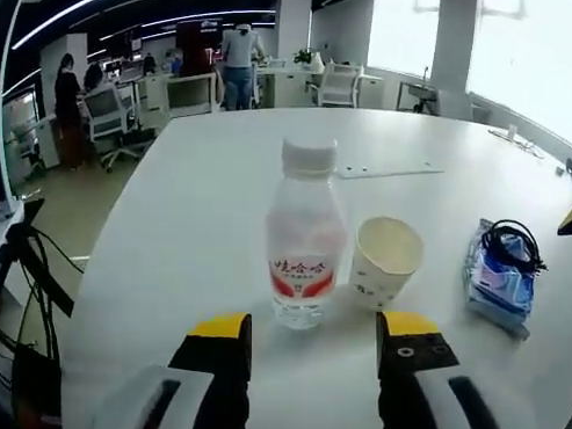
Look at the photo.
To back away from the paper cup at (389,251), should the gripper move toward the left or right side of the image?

left

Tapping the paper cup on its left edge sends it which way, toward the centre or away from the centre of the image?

away from the centre

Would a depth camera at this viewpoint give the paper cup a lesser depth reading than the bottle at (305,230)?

no

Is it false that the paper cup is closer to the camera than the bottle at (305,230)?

yes

